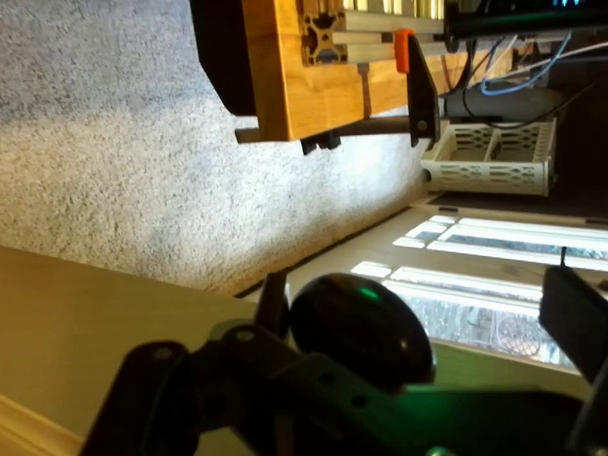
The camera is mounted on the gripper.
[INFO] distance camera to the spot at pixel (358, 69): 446 millimetres
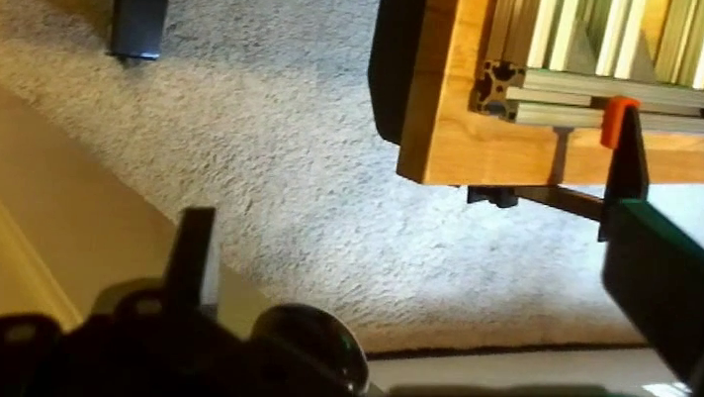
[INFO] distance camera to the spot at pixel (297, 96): 1342 millimetres
